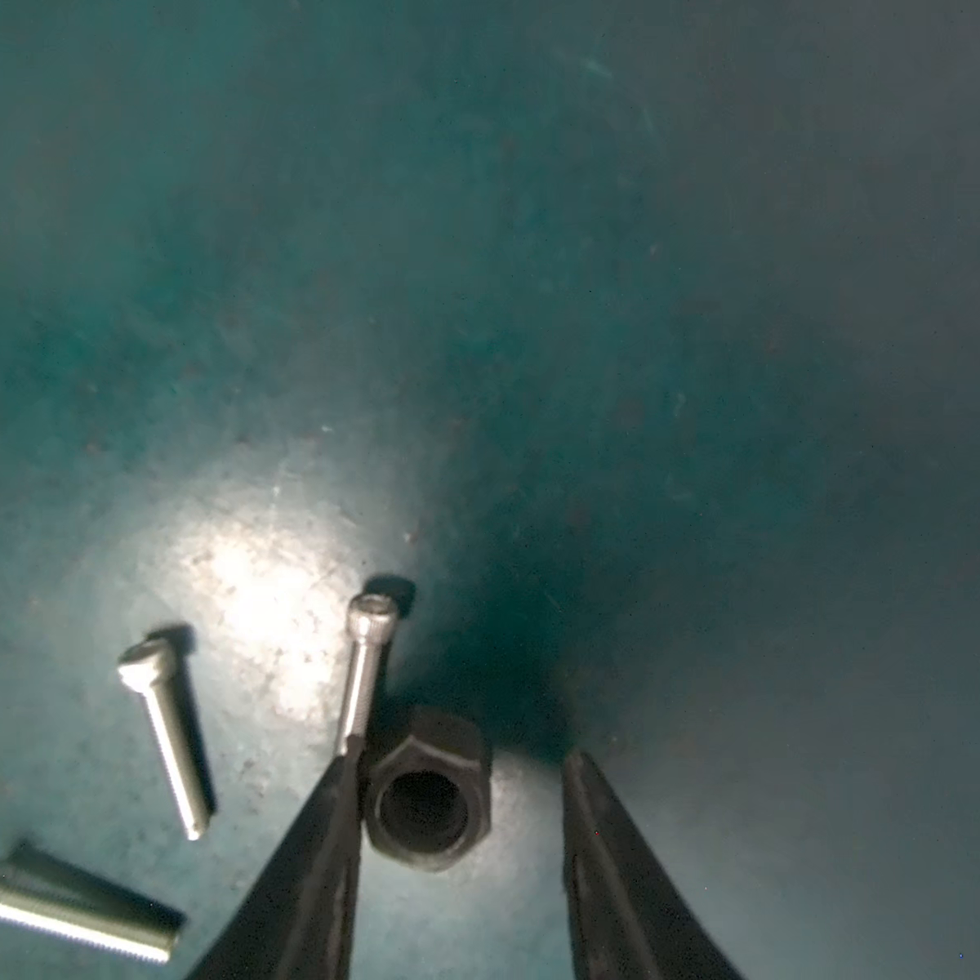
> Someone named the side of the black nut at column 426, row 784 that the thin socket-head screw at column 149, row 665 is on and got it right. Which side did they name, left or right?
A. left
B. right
A
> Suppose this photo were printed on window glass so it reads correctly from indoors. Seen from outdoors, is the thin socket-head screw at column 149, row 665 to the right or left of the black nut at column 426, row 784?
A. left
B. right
B
